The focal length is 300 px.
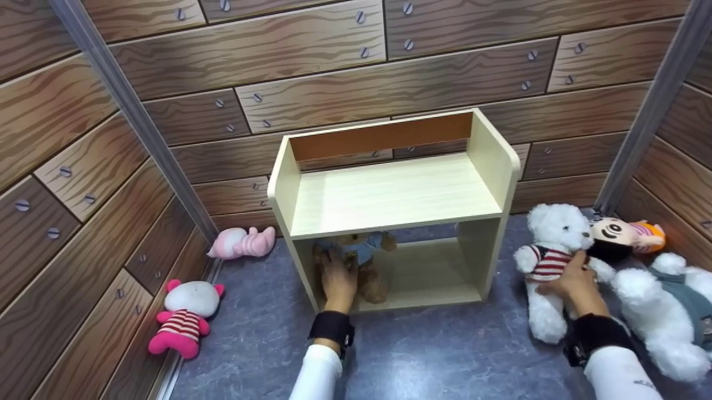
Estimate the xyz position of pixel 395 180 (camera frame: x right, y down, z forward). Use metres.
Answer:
(0.106, -0.027, 0.636)

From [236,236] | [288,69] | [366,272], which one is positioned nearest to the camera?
[288,69]

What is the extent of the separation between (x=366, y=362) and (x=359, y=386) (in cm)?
4.8

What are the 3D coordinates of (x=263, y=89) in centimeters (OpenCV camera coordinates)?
(-18.8, -23.9, 69.6)

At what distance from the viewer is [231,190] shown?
0.875 meters

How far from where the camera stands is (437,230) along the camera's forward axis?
899 millimetres

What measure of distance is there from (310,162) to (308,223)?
0.963ft

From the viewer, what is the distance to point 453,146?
75.9 cm

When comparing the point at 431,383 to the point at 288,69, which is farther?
the point at 288,69

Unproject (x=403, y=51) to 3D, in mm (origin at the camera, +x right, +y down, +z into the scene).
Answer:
(125, -301, 638)

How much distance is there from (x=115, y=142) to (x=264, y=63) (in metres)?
0.381

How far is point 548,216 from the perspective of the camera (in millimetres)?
674

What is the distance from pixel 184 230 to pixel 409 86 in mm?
733

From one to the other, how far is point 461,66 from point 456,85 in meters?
0.041

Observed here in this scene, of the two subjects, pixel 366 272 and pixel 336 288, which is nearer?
pixel 336 288

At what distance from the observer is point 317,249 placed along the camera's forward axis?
726 millimetres

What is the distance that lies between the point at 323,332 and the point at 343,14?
618 mm

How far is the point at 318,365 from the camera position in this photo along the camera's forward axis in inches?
20.44

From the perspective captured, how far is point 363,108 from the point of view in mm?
725

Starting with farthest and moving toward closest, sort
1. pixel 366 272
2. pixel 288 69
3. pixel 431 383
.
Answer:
pixel 366 272 → pixel 288 69 → pixel 431 383

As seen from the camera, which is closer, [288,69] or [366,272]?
[288,69]

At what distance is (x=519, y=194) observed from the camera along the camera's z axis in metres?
0.881

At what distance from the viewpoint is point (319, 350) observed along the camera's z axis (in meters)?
0.537
